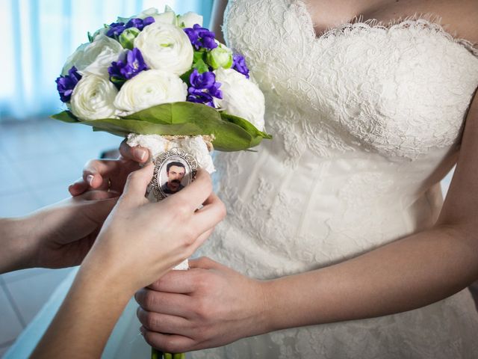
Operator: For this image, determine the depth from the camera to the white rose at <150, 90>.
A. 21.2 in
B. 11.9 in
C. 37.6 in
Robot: A
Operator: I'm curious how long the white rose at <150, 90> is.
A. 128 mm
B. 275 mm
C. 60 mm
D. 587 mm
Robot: C
